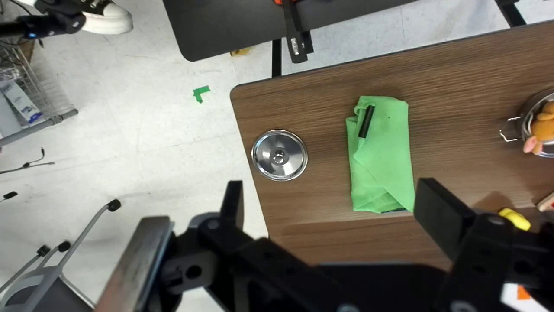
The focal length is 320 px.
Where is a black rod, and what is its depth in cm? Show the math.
Location: (365, 121)
Endpoints: (361, 137), (371, 105)
Size in pixels = sqrt((371 - 361)**2 + (137 - 105)**2) = 34 px
Real size ~ 5.2 cm
Depth = focal length * real size / size in pixels = 320 * 5.2 / 34 = 48.9 cm
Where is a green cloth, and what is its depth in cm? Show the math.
Location: (385, 160)
Endpoints: (348, 157), (410, 152)
Size in pixels = sqrt((410 - 348)**2 + (157 - 152)**2) = 62 px
Real size ~ 9.7 cm
Depth = focal length * real size / size in pixels = 320 * 9.7 / 62 = 50.1 cm
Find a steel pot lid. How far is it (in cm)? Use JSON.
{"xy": [279, 155], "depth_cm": 56.8}
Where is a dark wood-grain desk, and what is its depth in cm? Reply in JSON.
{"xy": [320, 103], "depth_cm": 52.2}
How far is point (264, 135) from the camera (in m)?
0.561
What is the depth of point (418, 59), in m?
0.468
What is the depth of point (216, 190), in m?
1.574
